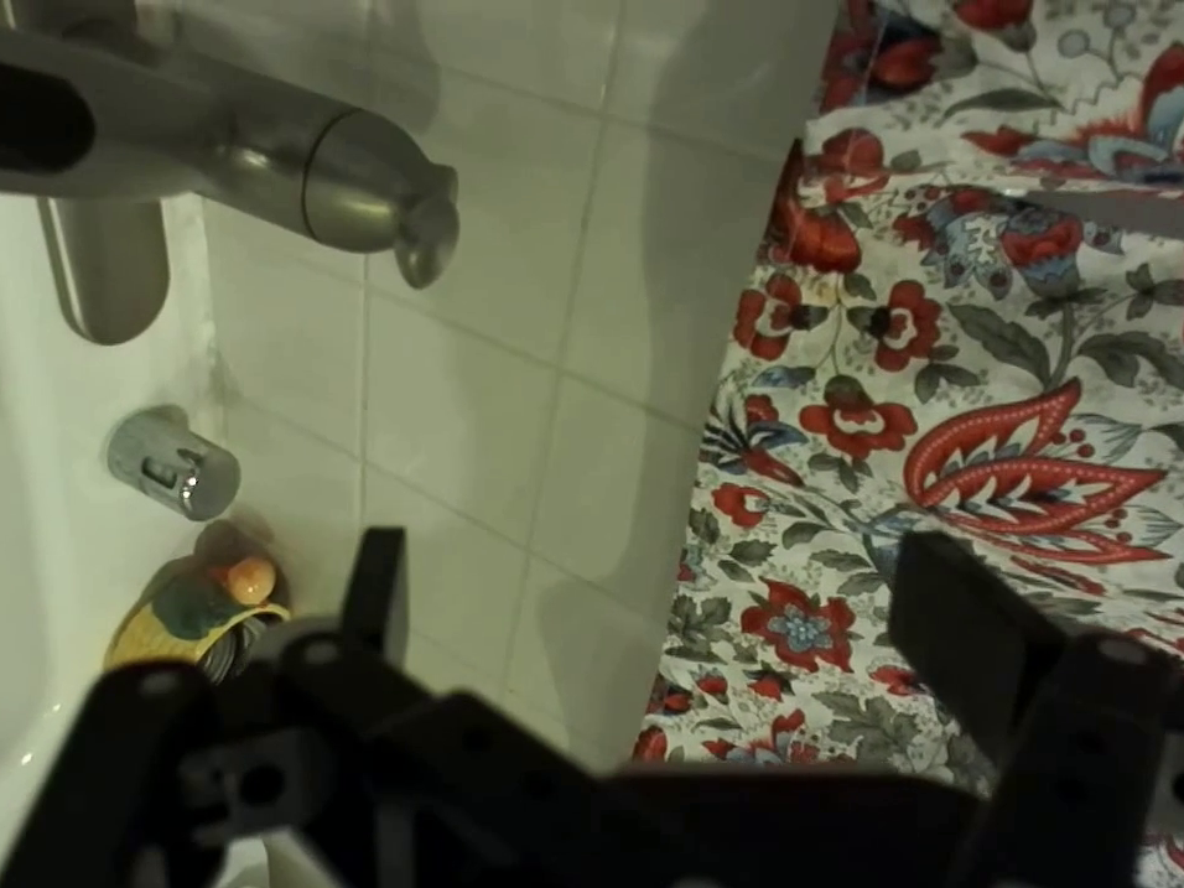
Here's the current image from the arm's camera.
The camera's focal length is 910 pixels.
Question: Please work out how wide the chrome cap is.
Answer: About 1.6in.

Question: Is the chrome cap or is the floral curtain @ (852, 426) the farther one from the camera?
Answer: The chrome cap.

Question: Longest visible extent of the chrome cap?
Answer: About 3.0in.

